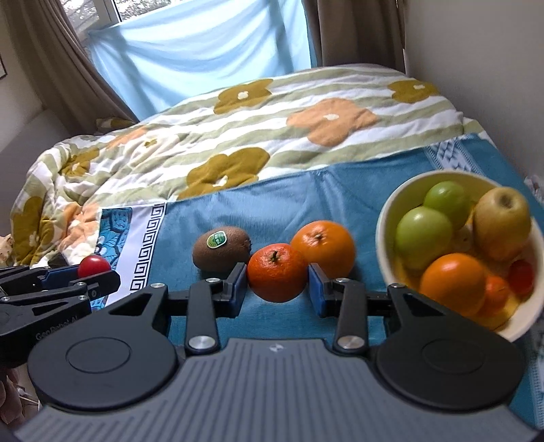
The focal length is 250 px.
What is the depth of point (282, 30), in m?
1.217
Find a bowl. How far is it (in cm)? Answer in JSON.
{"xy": [408, 195], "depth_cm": 24.7}
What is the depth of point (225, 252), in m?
0.247
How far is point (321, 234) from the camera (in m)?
0.216
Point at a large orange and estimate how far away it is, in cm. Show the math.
Location: (276, 269)
Endpoints: (277, 243), (277, 302)
Size in pixels = 302 - 243 = 59 px
Real size ≈ 3.2 cm
Distance = focal length · real size / size in pixels = 250 · 3.2 / 59 = 13.6 cm
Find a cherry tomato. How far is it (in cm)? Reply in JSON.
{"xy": [93, 264], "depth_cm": 16.2}
